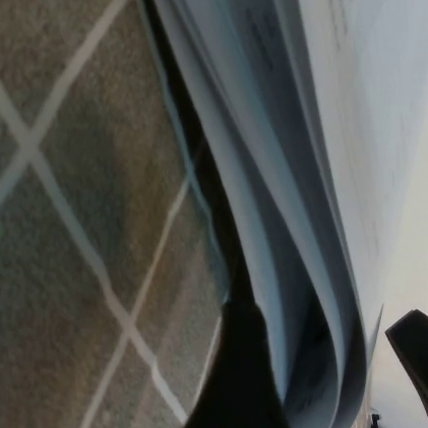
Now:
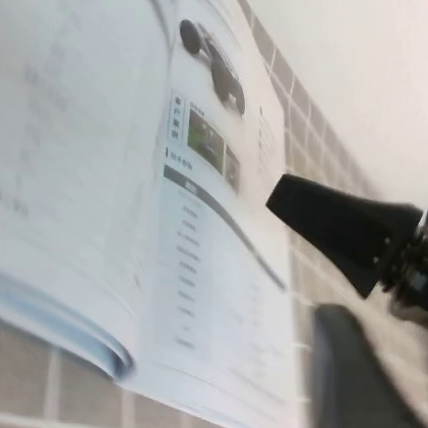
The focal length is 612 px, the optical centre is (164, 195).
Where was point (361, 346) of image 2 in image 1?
on the gripper
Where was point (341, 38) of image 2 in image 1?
out of view
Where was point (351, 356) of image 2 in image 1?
on the gripper
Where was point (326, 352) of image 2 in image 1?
on the gripper
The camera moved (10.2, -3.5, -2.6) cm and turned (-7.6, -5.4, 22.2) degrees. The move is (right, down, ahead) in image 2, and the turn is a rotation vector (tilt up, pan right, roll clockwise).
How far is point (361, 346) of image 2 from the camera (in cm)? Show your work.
In image 1: it moves with the camera, so can't triangulate
Depth by eye: about 9.3 cm
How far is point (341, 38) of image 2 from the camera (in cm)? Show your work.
In image 1: out of view, so can't triangulate
Depth by eye: about 51.8 cm
